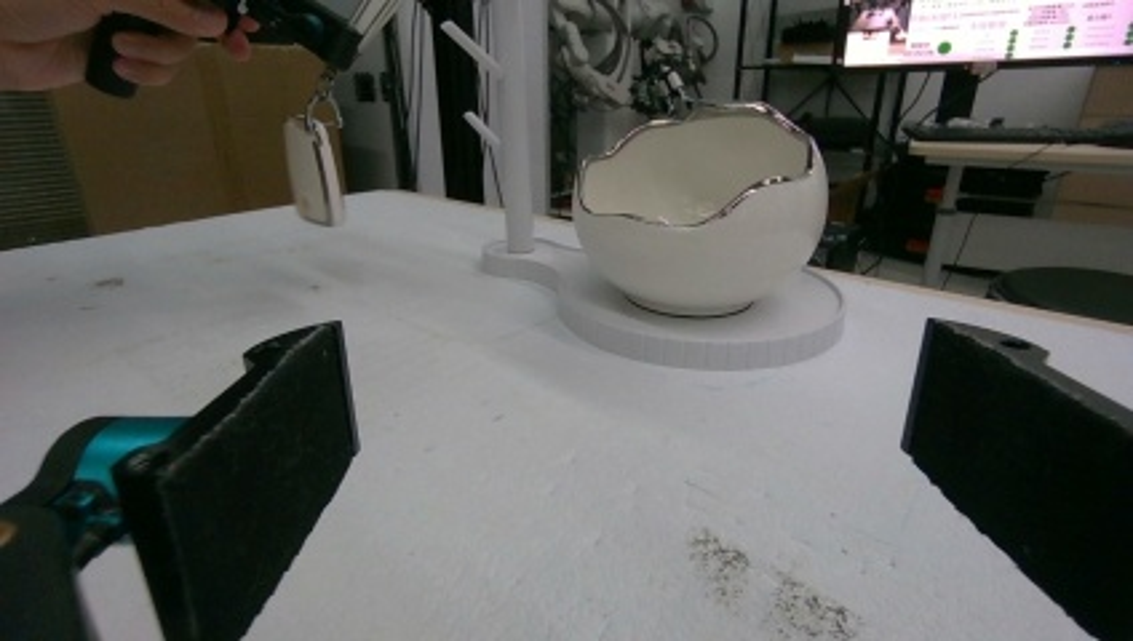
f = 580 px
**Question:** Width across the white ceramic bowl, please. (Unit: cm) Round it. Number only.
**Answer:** 12

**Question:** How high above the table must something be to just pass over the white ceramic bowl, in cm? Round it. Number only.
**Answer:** 11

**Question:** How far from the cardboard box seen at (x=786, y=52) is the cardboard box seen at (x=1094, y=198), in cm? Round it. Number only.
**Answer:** 143

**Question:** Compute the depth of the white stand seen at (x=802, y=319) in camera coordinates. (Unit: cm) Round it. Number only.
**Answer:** 31

